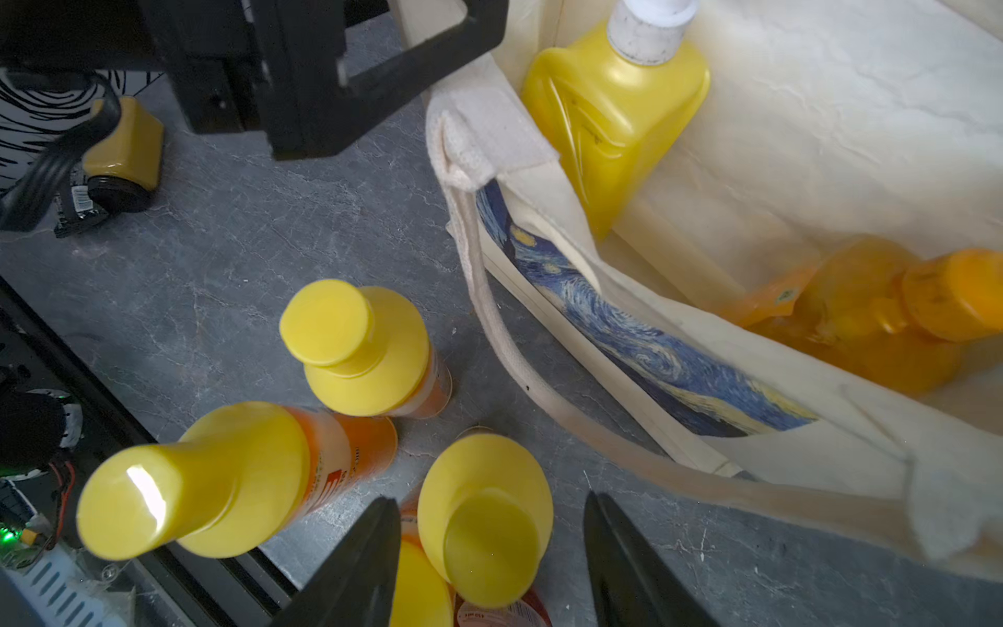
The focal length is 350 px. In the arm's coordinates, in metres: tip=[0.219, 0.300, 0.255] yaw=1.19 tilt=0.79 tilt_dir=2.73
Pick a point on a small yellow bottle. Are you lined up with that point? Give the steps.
Small yellow bottle: at (614, 92)
Spot straight below the gripper: (484, 461)
Gap right in the image ≈ 0.059 m
Gap up in the image ≈ 0.166 m
Image right, in the arm's axes = (cos(yaw), sin(yaw)) = (cos(1.19), sin(1.19)) = (0.372, 0.928)
Image up, in the arm's axes = (-sin(yaw), cos(yaw)) = (-0.928, 0.372)
Move = gap right × image right + gap up × image up = 0.059 × (0.372, 0.928) + 0.166 × (-0.928, 0.372) = (-0.132, 0.117) m
New position = tip + move = (0.219, 0.300) + (-0.132, 0.117) = (0.087, 0.417) m
Length of the move = √((-0.132)² + 0.117²) = 0.176 m
Lined up (within 0.02 m)? 0.176 ≥ 0.02, so no
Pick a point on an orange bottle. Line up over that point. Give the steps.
Orange bottle: at (883, 312)
Spot straight below the gripper: (484, 461)
Gap right in the image ≈ 0.194 m
Gap up in the image ≈ 0.073 m
Image right, in the arm's axes = (cos(yaw), sin(yaw)) = (cos(1.19), sin(1.19)) = (0.372, 0.928)
Image up, in the arm's axes = (-sin(yaw), cos(yaw)) = (-0.928, 0.372)
Move = gap right × image right + gap up × image up = 0.194 × (0.372, 0.928) + 0.073 × (-0.928, 0.372) = (0.004, 0.207) m
New position = tip + move = (0.219, 0.300) + (0.004, 0.207) = (0.223, 0.507) m
Length of the move = √(0.004² + 0.207²) = 0.207 m
Lined up before the move (within 0.02 m)? 0.207 ≥ 0.02, so no
